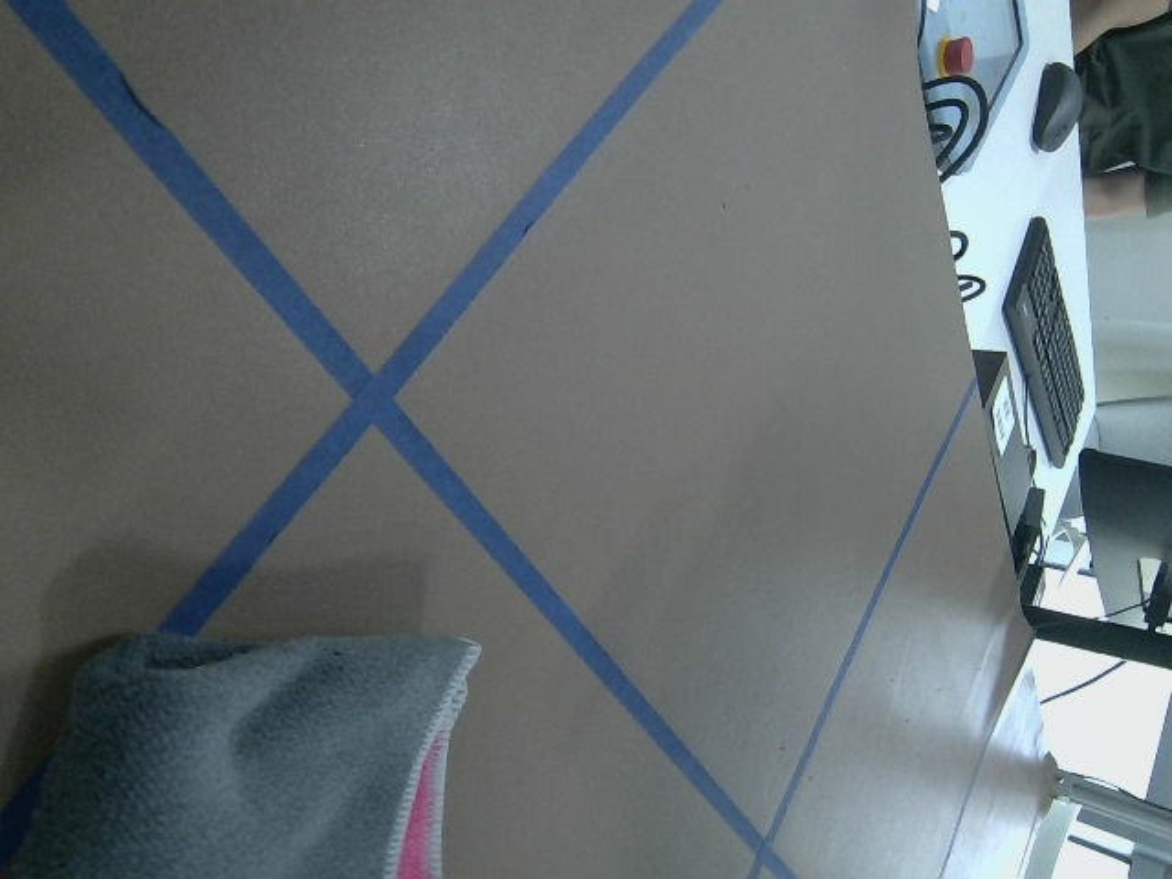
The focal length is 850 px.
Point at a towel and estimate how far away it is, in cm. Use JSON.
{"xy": [213, 759], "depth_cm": 20.6}
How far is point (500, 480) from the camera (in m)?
0.301
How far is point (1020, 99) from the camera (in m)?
0.935
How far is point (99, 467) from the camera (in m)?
0.202
